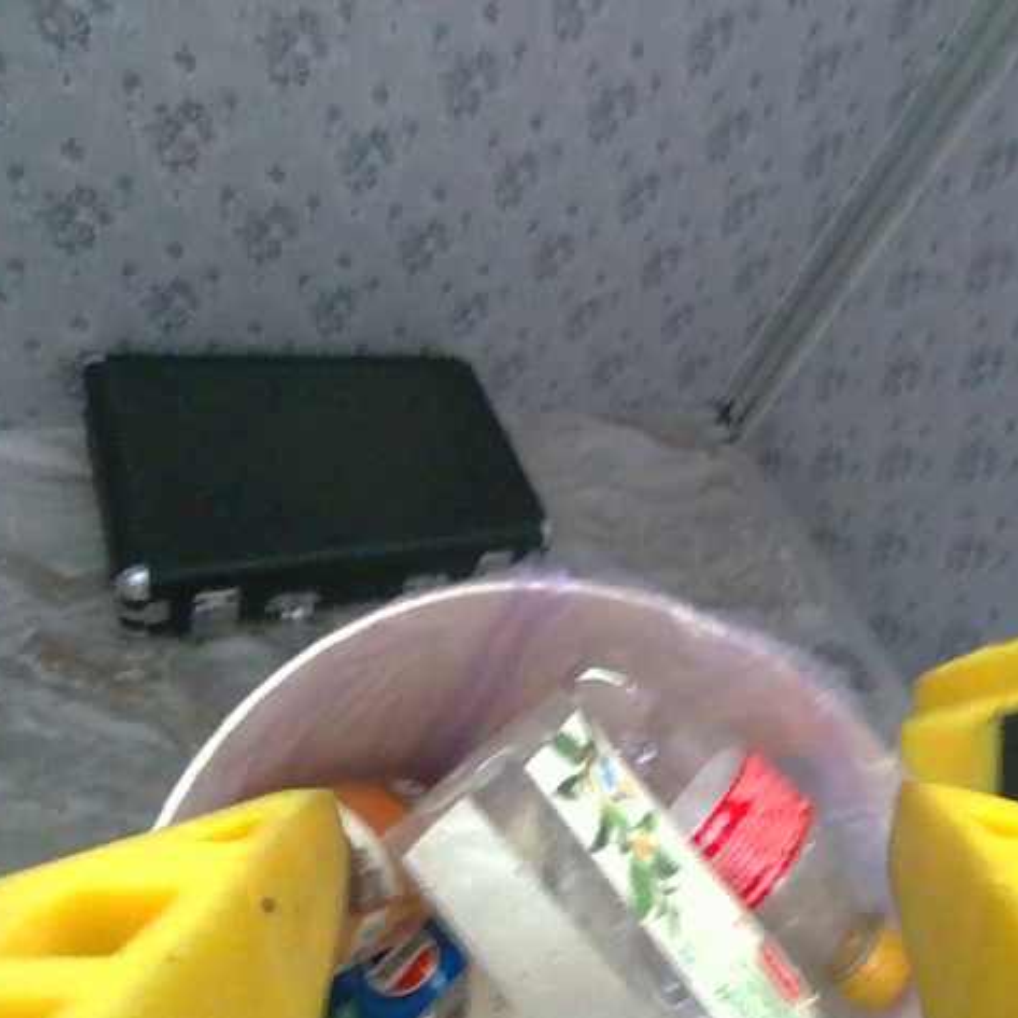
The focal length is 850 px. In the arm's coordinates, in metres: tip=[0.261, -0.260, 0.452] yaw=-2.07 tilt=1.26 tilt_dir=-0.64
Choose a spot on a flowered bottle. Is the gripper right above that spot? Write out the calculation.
Flowered bottle: pixel (646, 872)
Spot straight below the gripper: below the picture
Offset right in the picture ≈ 0.067 m
Offset up in the picture ≈ 0.057 m
Picture right, in the arm's axes = (cos(yaw), sin(yaw)) = (cos(-2.07), sin(-2.07)) = (-0.479, -0.878)
Picture up, in the arm's axes = (-sin(yaw), cos(yaw)) = (0.878, -0.479)
Move = offset right × picture right + offset up × picture up = 0.067 × (-0.479, -0.878) + 0.057 × (0.878, -0.479) = (0.018, -0.086) m
Target = tip + move = (0.261, -0.260) + (0.018, -0.086) = (0.279, -0.346) m
Distance to move = √(0.018² + (-0.086)²) = 0.088 m
Lined up (within 0.02 m)? 0.088 ≥ 0.02, so no
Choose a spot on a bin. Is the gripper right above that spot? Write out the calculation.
Bin: pixel (334, 668)
Spot straight below the gripper: below the picture
Offset right in the picture ≈ -0.029 m
Offset up in the picture ≈ 0.110 m
Picture right, in the arm's axes = (cos(yaw), sin(yaw)) = (cos(-2.07), sin(-2.07)) = (-0.479, -0.878)
Picture up, in the arm's axes = (-sin(yaw), cos(yaw)) = (0.878, -0.479)
Move = offset right × picture right + offset up × picture up = -0.029 × (-0.479, -0.878) + 0.110 × (0.878, -0.479) = (0.110, -0.027) m
Target = tip + move = (0.261, -0.260) + (0.110, -0.027) = (0.371, -0.287) m
Distance to move = √(0.110² + (-0.027)²) = 0.113 m
Lined up (within 0.02 m)? 0.113 ≥ 0.02, so no
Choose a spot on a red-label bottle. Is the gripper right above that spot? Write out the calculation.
Red-label bottle: pixel (754, 818)
Spot straight below the gripper: below the picture
Offset right in the picture ≈ 0.117 m
Offset up in the picture ≈ 0.090 m
Picture right, in the arm's axes = (cos(yaw), sin(yaw)) = (cos(-2.07), sin(-2.07)) = (-0.479, -0.878)
Picture up, in the arm's axes = (-sin(yaw), cos(yaw)) = (0.878, -0.479)
Move = offset right × picture right + offset up × picture up = 0.117 × (-0.479, -0.878) + 0.090 × (0.878, -0.479) = (0.023, -0.146) m
Target = tip + move = (0.261, -0.260) + (0.023, -0.146) = (0.284, -0.406) m
Distance to move = √(0.023² + (-0.146)²) = 0.148 m
Lined up (within 0.02 m)? 0.148 ≥ 0.02, so no
